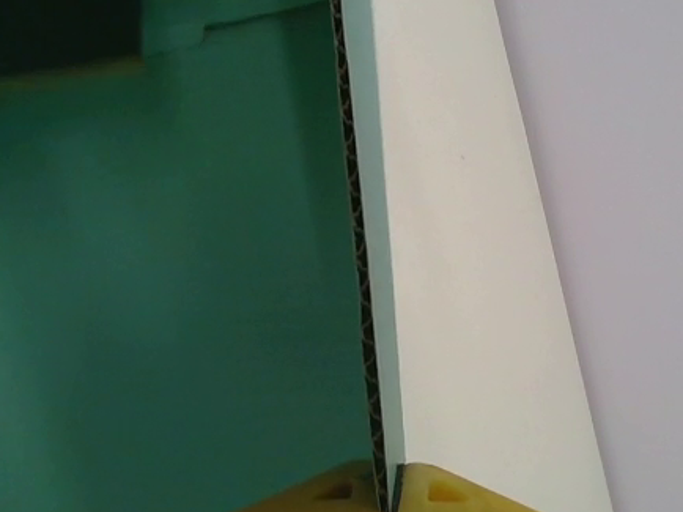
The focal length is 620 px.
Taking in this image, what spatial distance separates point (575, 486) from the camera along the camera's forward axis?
1.477 ft

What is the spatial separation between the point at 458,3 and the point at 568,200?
0.173 meters

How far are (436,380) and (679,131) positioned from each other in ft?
0.800

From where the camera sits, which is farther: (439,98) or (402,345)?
(439,98)

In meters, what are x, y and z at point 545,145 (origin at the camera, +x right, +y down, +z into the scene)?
(0.152, -0.082, 0.450)

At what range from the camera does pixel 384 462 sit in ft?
0.245

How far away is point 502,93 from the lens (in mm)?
416

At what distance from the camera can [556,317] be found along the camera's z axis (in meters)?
0.453

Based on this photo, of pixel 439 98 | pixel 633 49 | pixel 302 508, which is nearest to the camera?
pixel 302 508

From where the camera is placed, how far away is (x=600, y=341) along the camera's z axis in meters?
0.490

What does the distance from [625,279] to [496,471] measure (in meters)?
0.201

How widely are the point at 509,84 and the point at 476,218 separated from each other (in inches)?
4.83

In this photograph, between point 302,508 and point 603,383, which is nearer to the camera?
point 302,508

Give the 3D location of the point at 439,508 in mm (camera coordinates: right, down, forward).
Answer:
(12, 31, 74)

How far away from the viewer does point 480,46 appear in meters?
0.395

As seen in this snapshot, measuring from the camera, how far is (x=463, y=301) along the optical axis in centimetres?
33.8

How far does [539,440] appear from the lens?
404mm

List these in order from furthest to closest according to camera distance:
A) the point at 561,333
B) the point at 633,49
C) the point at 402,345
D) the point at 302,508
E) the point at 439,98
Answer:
the point at 561,333, the point at 633,49, the point at 439,98, the point at 402,345, the point at 302,508

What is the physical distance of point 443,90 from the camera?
0.346 meters

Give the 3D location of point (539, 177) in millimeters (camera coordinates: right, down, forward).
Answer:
(152, -60, 463)

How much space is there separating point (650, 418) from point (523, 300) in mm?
195

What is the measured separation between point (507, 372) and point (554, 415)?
0.086m
